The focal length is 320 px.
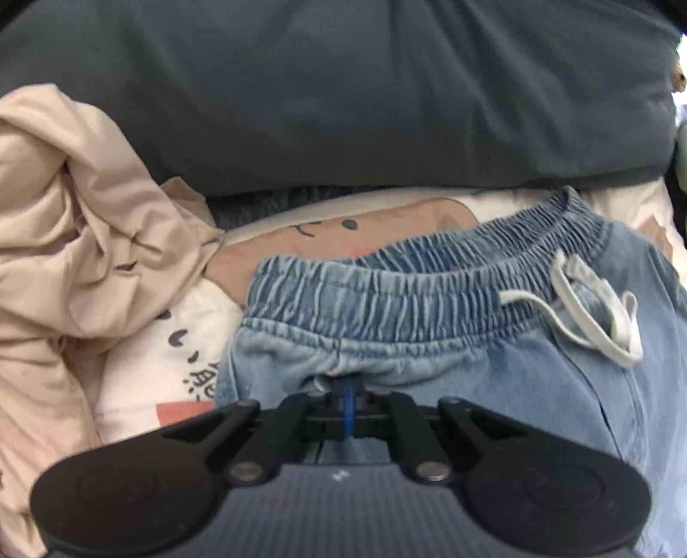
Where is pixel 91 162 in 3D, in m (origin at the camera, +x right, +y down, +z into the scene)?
(-0.107, -0.056, 0.094)

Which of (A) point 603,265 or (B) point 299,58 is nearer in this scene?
(B) point 299,58

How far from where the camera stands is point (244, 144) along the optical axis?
15.4cm

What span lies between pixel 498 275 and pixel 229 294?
5.98 inches

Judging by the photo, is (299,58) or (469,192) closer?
(299,58)

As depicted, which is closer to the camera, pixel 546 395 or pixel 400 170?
pixel 546 395

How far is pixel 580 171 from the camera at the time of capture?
0.211m

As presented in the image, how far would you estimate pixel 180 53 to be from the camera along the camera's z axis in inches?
3.96

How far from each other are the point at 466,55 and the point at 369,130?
0.082m

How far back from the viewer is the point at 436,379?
5.80 inches

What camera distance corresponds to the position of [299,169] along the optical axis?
0.184m

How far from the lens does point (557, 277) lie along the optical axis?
0.546 feet

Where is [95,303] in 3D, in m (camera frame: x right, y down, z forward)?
(-0.108, 0.004, 0.107)

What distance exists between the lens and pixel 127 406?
0.119 m

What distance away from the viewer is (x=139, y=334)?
0.136 meters

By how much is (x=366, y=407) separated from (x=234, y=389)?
5.9 cm

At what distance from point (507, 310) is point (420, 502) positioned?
14.0cm
